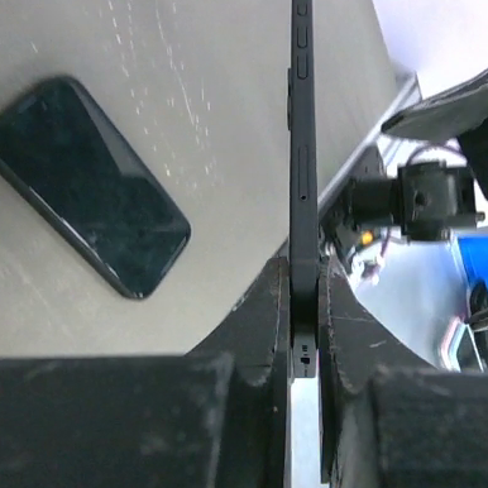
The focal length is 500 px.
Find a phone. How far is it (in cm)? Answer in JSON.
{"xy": [53, 143], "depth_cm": 29.8}
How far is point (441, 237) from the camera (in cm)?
51.6
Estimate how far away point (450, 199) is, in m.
0.508
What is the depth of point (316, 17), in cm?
57.6
